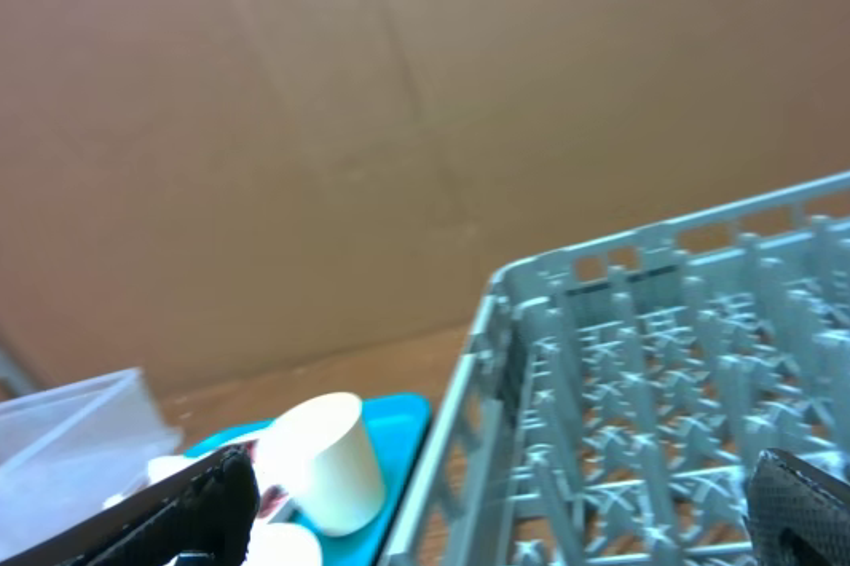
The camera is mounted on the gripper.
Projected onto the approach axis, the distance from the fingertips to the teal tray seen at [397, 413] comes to 33.8 cm.
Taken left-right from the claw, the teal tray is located 10.4 cm left.
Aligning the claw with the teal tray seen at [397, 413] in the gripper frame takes 10.4 cm left and 25.6 cm down.
